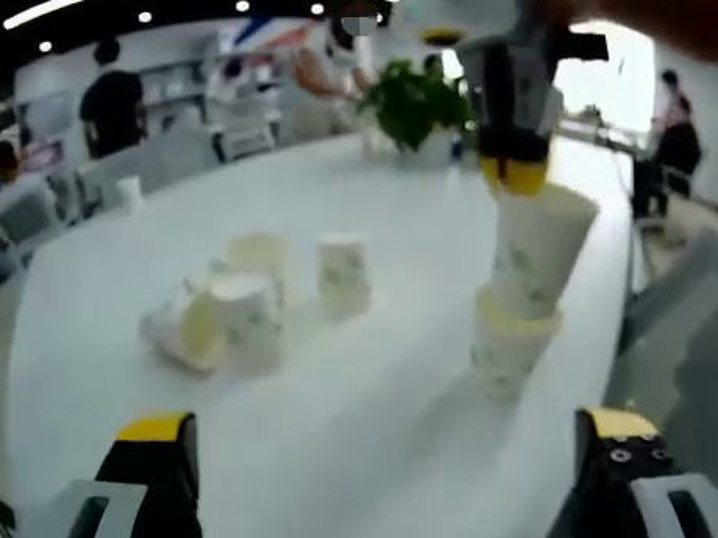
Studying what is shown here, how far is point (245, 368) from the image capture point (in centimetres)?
28.7

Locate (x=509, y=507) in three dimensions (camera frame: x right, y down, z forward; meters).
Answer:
(0.099, 0.160, 0.165)

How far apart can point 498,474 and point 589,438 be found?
0.150 metres

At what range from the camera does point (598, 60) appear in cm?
14.0

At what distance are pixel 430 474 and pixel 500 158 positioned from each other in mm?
230

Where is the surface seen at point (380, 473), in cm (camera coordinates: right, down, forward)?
(1.4, 14.2, 20.2)

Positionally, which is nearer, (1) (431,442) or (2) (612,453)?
(2) (612,453)

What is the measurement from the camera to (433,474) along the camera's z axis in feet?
0.650

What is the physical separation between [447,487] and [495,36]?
11.39 inches

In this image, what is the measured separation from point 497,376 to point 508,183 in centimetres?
14.8

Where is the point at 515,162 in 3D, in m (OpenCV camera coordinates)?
(0.109, -0.075, 0.208)

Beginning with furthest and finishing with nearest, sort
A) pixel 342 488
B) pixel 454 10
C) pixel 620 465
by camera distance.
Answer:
pixel 342 488 → pixel 454 10 → pixel 620 465

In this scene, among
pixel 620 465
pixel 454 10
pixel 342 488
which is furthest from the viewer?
pixel 342 488

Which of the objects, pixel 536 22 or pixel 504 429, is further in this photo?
pixel 504 429

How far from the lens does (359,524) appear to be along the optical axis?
169 millimetres

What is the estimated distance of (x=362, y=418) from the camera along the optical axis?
0.245 meters

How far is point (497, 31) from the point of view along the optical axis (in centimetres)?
14.4

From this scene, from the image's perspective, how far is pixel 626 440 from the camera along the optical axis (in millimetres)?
65

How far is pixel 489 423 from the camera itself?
228 mm

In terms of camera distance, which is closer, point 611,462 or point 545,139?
point 611,462

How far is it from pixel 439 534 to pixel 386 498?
45mm

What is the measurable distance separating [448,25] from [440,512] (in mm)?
300

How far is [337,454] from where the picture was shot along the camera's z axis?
0.713 feet
